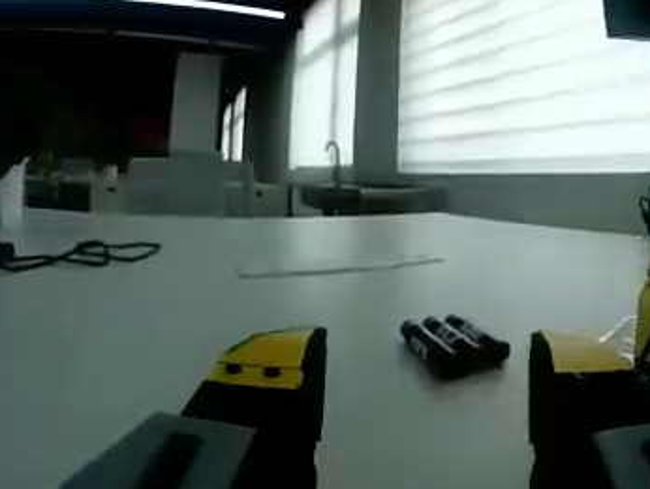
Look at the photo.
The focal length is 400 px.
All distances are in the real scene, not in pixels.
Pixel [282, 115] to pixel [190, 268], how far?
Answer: 472.2 centimeters
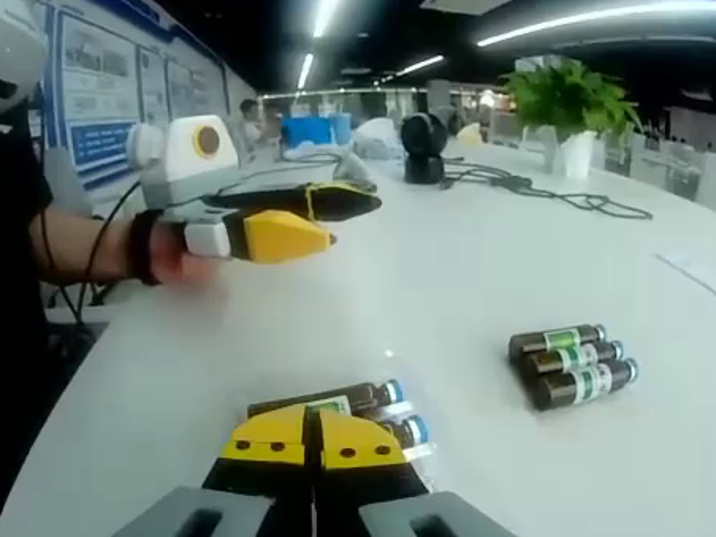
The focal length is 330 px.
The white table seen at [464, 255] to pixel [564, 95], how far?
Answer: 63.8 centimeters
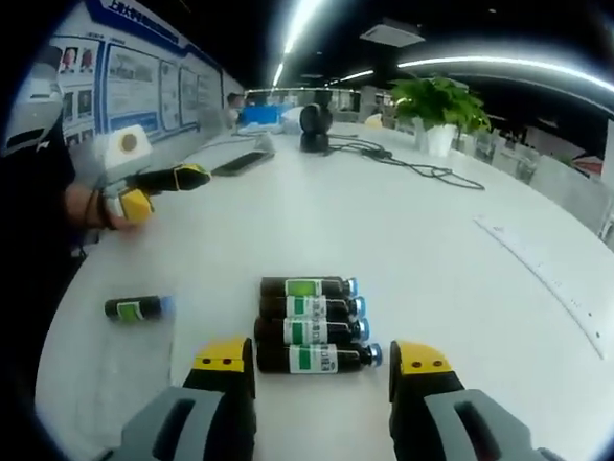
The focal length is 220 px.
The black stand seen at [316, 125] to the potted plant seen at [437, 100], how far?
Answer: 41.7 centimeters
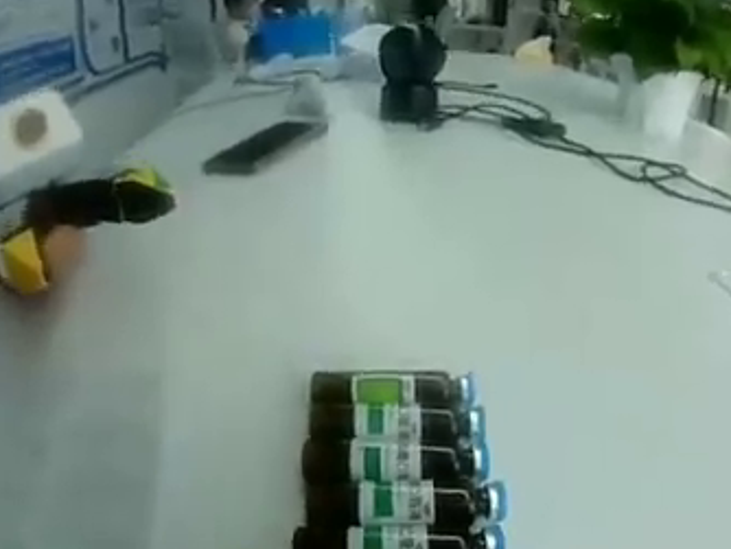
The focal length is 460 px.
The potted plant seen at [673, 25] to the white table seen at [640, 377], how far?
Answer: 65.0 centimeters
